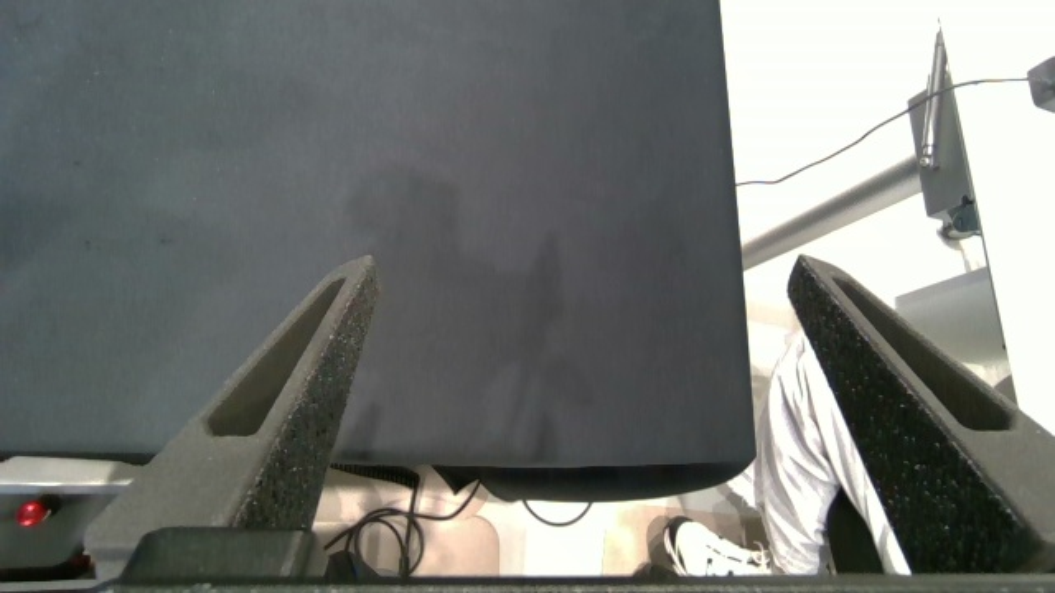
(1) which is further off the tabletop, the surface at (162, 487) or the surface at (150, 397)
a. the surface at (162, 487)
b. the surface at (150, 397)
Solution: a. the surface at (162, 487)
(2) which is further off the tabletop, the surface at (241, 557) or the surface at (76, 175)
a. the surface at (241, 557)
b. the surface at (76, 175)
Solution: a. the surface at (241, 557)
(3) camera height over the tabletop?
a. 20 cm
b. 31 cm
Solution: b. 31 cm
